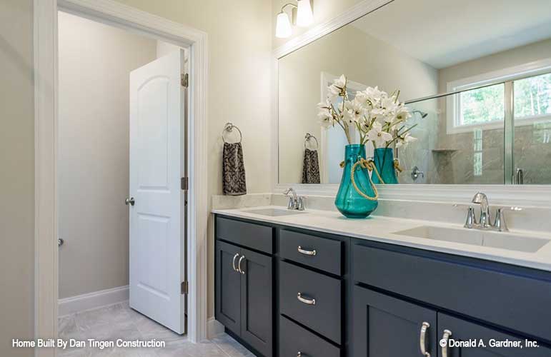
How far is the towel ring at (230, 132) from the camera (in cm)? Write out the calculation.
Endpoints: (231, 122), (231, 143)
Real span ≈ 14.9 cm
Span in the image = 143 - 122 = 21 px
Focal length ≈ 300 px
Distance = focal length × real span / span in the image = 300 × 14.9 / 21 = 212.9 cm
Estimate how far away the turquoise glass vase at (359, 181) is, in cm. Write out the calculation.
Endpoints: (356, 144), (356, 218)
Real span ≈ 39.5 cm
Span in the image = 218 - 144 = 74 px
Distance = focal length × real span / span in the image = 300 × 39.5 / 74 = 160.1 cm
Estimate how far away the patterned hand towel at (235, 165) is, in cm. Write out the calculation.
Endpoints: (232, 142), (234, 195)
Real span ≈ 37.8 cm
Span in the image = √((234 - 232)² + (195 - 142)²) = 53 px
Distance = focal length × real span / span in the image = 300 × 37.8 / 53 = 214.0 cm
